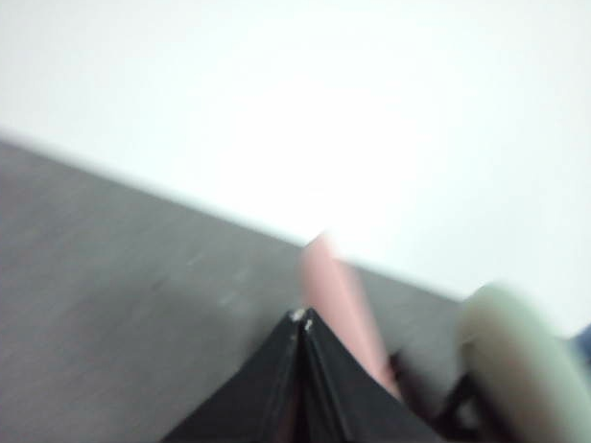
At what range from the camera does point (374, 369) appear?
22.0cm

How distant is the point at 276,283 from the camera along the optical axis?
0.616m

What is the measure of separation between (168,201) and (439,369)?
49.5 centimetres

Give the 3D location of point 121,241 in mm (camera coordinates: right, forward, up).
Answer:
(-217, 549, -25)

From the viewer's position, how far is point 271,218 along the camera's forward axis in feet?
2.542

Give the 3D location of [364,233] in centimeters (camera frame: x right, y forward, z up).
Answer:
(12.7, 80.6, -2.2)

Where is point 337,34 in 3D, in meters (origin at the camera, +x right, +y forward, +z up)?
(0.065, 0.677, 0.292)

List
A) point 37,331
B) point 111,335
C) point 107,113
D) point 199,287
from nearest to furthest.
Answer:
point 37,331
point 111,335
point 199,287
point 107,113

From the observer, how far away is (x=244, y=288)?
56.0 cm

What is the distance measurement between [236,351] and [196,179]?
0.381m

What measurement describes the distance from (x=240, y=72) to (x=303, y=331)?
2.075 ft

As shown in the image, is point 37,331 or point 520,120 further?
point 520,120

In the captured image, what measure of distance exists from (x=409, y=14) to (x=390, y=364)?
0.540m

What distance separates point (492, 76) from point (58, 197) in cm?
68.8

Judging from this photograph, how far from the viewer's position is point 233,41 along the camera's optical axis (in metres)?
0.667

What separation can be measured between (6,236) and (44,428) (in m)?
0.259

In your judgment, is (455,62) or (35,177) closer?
(35,177)

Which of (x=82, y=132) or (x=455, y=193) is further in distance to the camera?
(x=455, y=193)

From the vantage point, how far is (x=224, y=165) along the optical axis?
2.404ft

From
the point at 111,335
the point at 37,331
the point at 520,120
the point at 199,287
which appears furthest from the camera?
the point at 520,120

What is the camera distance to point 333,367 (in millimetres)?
88

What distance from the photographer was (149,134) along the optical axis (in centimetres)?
70.1

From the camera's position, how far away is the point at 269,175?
0.748m
